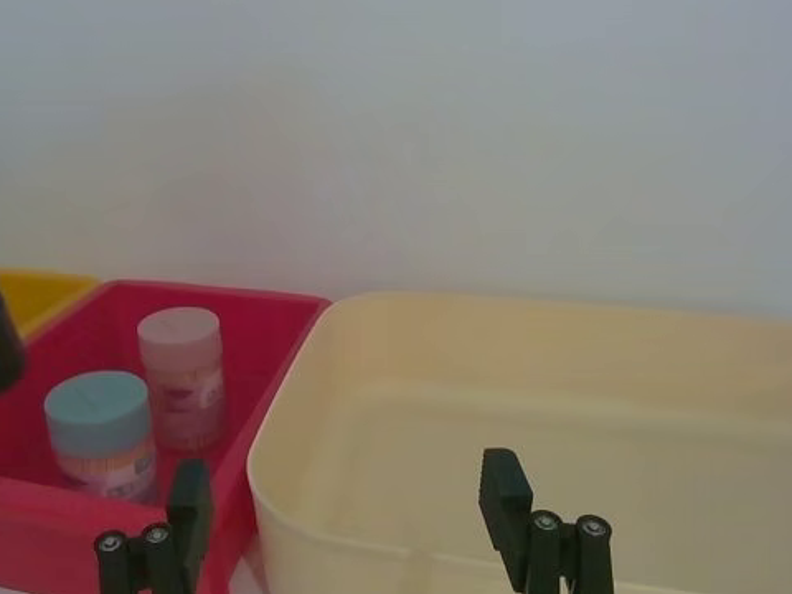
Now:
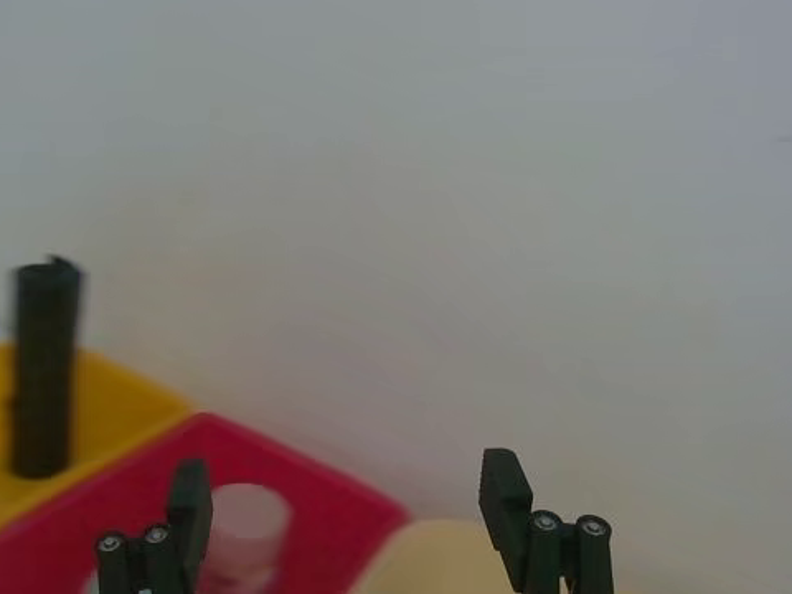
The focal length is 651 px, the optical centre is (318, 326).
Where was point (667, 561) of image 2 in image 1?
[659, 275]
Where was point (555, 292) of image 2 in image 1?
[499, 56]
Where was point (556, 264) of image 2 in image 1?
[494, 28]
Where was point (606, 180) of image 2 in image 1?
out of view
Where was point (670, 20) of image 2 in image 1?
out of view
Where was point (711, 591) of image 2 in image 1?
[703, 287]
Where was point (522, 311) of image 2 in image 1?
[474, 85]
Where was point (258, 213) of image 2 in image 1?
[206, 75]
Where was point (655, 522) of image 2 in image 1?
[640, 242]
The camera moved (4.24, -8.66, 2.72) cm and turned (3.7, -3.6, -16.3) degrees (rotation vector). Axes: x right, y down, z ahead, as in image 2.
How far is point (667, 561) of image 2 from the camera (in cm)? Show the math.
Match in image 1: (659, 275)
Lens distortion: small
Without the rotation = (659, 275) rotated by (-3.7, 3.6, 16.3) degrees = (708, 423)
Shift in y = 423 - 561 = -138 px
Pixels from centre = 423 - 326 = 97 px
Depth = (focal length * move down - pixels from centre * move ahead) / shift = (651 * (-8.66) - 97 * 2.72) / (-138) = (-5637.66 - 263.84) / (-138) = -5901.5 / (-138) = 42.8 cm
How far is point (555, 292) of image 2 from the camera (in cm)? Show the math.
Match in image 1: (499, 56)
Lens distortion: small
Without the rotation = (499, 56) rotated by (-3.7, 3.6, 16.3) degrees = (602, 165)
Shift in y = 165 - 292 = -127 px
Pixels from centre = 165 - 326 = -161 px
Depth = (focal length * move down - pixels from centre * move ahead) / shift = (651 * (-8.66) - (-161) * 2.72) / (-127) = (-5637.66 - (-437.92)) / (-127) = -5199.74 / (-127) = 40.9 cm
